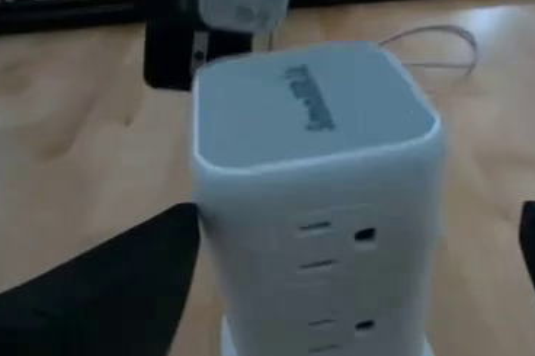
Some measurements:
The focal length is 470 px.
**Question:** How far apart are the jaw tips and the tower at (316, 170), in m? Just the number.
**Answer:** 0.024

